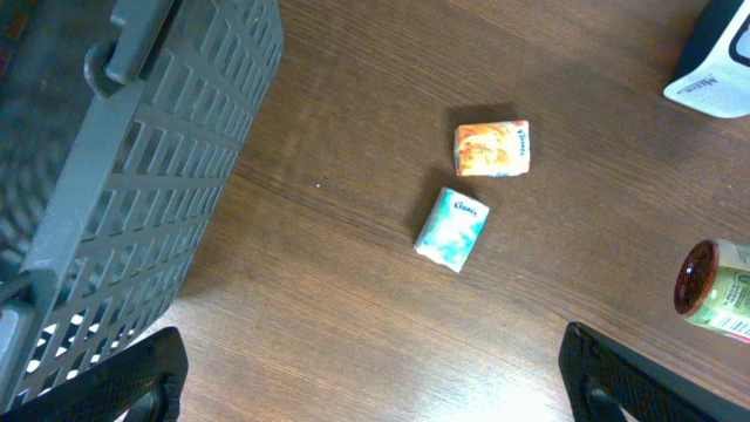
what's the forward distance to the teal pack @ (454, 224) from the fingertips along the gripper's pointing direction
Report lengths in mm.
About 276 mm.
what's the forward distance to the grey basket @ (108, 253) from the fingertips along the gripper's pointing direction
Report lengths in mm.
About 110 mm.
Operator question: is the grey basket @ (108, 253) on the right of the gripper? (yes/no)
no
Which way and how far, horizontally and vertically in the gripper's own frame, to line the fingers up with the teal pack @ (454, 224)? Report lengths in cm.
The alignment correction needed for the teal pack @ (454, 224) in the end effector's frame is 8.0 cm to the right and 11.2 cm down.
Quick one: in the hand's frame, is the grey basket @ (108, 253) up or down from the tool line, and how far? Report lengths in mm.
The up/down move of the end effector in its own frame that lines it up with the grey basket @ (108, 253) is 42 mm down.
